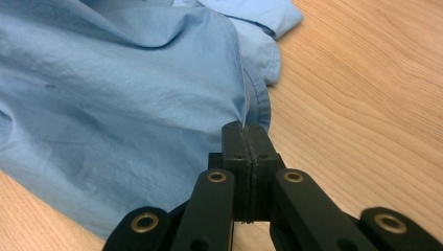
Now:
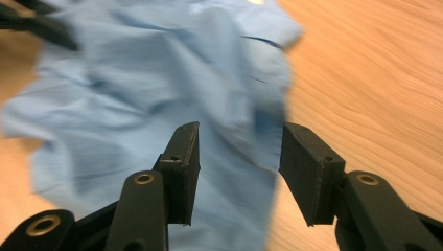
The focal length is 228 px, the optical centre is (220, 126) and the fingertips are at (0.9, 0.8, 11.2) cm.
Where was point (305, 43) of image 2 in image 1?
[304, 25]
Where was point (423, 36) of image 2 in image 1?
[424, 17]
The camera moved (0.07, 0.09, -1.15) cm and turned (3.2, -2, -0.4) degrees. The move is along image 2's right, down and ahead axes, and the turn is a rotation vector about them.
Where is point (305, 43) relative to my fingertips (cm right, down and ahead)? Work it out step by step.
Match in image 1: (304, 25)
Lens distortion: small
With the camera's turn undone = (304, 25) rotated by (-3.2, 2, 0.4) degrees = (312, 39)
Parallax in x = 312 - 305 = 7 px, too small to triangulate
Estimated depth ≈ 21.7 cm
Right of the camera = (x - centre x) × depth / focal length = (305 - 220) × 21.7 / 228 = 8.1 cm
Down from the camera = (y - centre y) × depth / focal length = (43 - 126) × 21.7 / 228 = -7.9 cm
From the fingertips = (right, down, depth) - fingertips = (8.1, -7.9, 21.7) - (0.9, 0.8, 11.2) = (7.2, -8.7, 10.5) cm
Between the fingers? no
